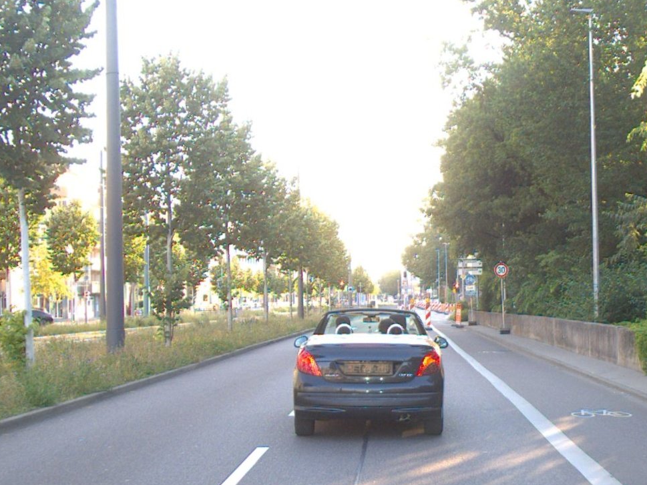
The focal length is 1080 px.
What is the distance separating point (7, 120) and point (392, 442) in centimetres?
883

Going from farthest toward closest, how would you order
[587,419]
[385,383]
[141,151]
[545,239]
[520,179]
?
[520,179] > [545,239] > [141,151] > [587,419] > [385,383]

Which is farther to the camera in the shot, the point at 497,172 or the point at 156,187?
the point at 497,172

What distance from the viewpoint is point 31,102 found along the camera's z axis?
17495mm

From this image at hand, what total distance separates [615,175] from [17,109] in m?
17.4

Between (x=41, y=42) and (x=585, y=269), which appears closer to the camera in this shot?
(x=41, y=42)

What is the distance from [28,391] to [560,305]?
2132 cm

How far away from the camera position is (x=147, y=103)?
27708mm

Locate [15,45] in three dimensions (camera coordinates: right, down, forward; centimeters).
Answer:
(-475, -293, 1771)

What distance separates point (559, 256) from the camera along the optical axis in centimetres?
3820

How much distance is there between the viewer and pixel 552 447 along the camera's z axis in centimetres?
1067

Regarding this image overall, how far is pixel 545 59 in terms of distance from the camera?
2943 centimetres

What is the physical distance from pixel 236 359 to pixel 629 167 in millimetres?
11887

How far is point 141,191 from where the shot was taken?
1085 inches

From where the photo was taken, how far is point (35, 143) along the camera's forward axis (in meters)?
18.6

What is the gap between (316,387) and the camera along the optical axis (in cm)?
1139

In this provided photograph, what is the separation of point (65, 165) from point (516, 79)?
17.2m

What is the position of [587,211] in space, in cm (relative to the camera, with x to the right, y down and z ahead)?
(779, -89, 3128)

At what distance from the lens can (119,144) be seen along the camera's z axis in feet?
76.1

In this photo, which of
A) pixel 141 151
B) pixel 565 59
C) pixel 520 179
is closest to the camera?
pixel 141 151

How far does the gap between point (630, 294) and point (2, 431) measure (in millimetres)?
19657

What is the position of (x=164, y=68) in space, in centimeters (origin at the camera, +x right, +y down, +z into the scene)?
(-386, -409, 2750)

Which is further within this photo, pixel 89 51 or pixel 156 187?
pixel 156 187
